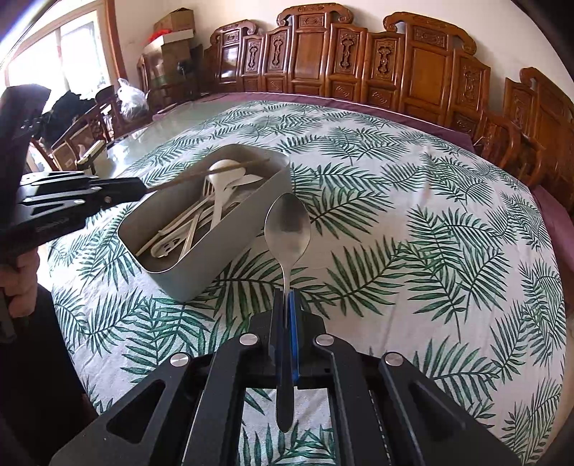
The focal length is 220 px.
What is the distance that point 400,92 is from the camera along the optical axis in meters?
0.843

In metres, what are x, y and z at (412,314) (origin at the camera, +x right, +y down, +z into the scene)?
(0.118, 0.067, 0.174)

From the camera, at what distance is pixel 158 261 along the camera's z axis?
22.8 cm

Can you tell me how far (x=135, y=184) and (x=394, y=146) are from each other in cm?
45.3

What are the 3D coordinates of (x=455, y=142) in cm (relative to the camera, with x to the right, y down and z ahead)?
(75.4, -44.4, 69.0)

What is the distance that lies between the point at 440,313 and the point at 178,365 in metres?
0.218

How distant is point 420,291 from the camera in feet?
0.614

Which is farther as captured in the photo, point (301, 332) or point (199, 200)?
point (199, 200)

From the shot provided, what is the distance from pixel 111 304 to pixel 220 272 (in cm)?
14.9

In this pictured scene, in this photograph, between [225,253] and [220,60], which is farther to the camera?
[220,60]

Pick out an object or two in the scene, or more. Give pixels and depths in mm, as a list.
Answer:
- leaf-print cloth [412, 221]: 247 mm

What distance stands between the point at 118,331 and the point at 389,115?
118.3cm

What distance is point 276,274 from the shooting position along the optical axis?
0.215 meters

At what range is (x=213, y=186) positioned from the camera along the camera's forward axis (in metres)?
0.256

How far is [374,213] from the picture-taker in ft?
0.855

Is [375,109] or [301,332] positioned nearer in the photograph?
[301,332]

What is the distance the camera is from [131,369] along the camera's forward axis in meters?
0.148

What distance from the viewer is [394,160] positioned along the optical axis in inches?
13.64
